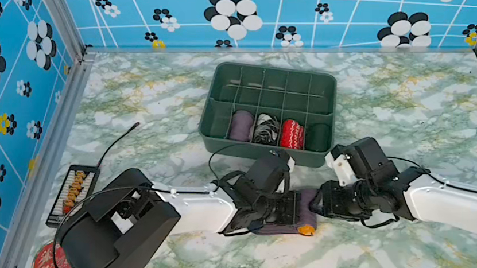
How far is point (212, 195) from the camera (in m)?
0.64
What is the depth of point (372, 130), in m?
1.05
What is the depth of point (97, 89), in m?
1.14
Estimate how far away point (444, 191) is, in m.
0.60
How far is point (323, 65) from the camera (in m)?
1.19
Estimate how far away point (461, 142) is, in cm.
103.2
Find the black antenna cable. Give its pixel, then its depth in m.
(135, 125), 1.062 m
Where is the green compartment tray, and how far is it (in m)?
(289, 111), 1.008 m
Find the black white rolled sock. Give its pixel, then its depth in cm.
(266, 128), 97.8 cm
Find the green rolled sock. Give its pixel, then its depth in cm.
(317, 131), 98.7 cm
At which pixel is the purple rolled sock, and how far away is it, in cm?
(242, 120), 99.8 cm
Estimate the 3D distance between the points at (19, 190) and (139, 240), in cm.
67.8
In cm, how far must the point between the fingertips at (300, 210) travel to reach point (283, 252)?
9.4
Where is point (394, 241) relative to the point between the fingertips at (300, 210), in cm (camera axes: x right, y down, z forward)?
19.2, 5.5, -2.8
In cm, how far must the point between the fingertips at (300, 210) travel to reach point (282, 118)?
21.5
